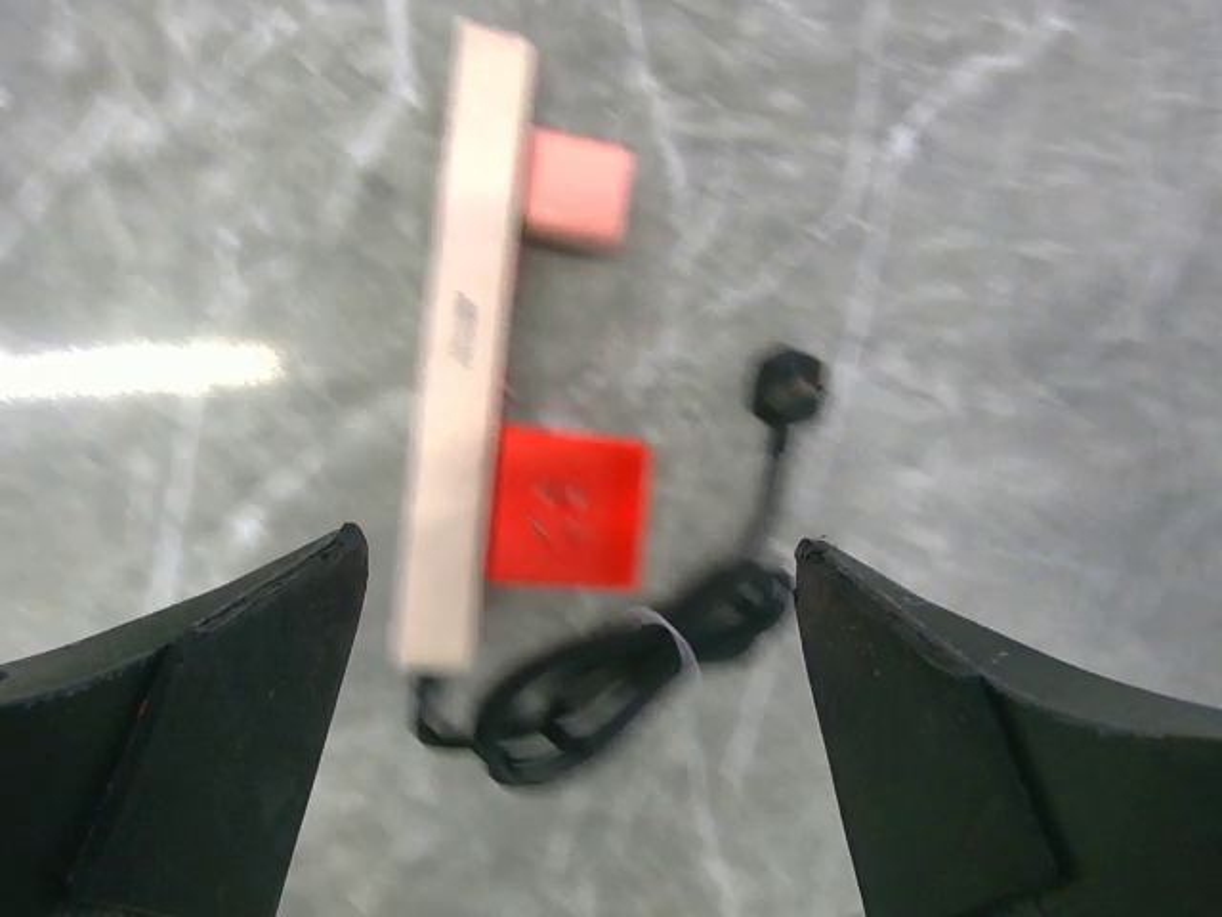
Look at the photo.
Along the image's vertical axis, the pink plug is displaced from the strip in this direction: up.
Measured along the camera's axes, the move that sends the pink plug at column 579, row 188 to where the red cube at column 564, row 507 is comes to 5 millimeters to the left, 129 millimeters down and 23 millimeters back.
